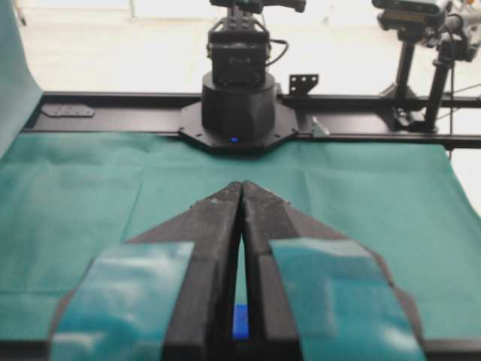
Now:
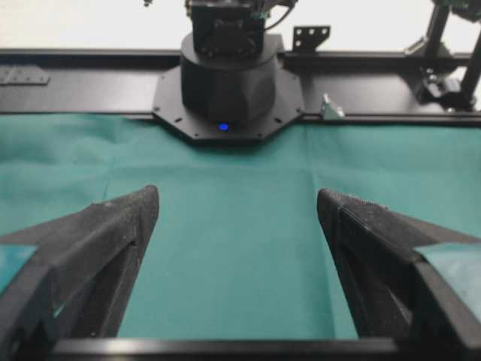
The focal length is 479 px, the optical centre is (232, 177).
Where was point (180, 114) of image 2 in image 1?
[200, 132]
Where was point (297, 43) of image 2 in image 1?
[293, 88]
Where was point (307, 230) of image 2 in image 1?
[299, 207]
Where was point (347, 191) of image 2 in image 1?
[332, 183]
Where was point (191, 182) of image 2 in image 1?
[209, 177]
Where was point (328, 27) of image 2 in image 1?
[317, 75]
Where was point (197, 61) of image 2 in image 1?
[215, 88]
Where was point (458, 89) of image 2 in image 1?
[421, 119]
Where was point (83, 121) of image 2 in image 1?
[123, 137]
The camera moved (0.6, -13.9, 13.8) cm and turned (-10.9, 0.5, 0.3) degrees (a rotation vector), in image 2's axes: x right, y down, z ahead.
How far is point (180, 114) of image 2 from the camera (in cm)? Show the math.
Match in image 1: (200, 132)
Lens distortion: small
Corrected for the turn = (200, 132) rotated by (10.9, -0.5, -0.3) degrees = (194, 37)
Shift in y = 37 - 114 = -77 px
Pixels from centre = 37 - 177 = -140 px
Depth = (focal length × move down - pixels from centre × move ahead) / shift = (479 × (-13.9) - (-140) × 13.8) / (-77) = (-6658.1 - (-1932)) / (-77) = -4726.1 / (-77) = 61.4 cm
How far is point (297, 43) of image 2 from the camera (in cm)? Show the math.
Match in image 1: (293, 88)
Lens distortion: small
Corrected for the turn = (293, 88) rotated by (10.9, -0.5, -0.3) degrees = (291, -11)
Shift in y = -11 - 43 = -54 px
Pixels from centre = -11 - 177 = -188 px
Depth = (focal length × move down - pixels from centre × move ahead) / shift = (479 × (-13.9) - (-188) × 13.8) / (-54) = (-6658.1 - (-2594.4)) / (-54) = -4063.7 / (-54) = 75.3 cm
